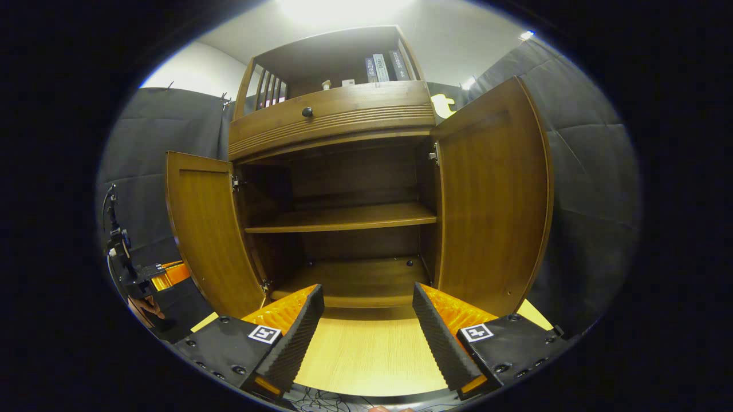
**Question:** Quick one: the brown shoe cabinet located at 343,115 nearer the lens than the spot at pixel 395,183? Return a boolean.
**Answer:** True

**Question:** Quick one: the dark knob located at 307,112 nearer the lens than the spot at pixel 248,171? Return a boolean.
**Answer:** True

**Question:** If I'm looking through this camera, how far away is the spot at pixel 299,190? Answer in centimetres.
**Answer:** 72.2 centimetres

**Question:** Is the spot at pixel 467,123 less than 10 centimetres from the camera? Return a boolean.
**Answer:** False

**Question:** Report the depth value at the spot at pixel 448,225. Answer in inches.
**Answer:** 13.2 inches

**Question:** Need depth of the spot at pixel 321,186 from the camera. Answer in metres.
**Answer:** 0.718 metres

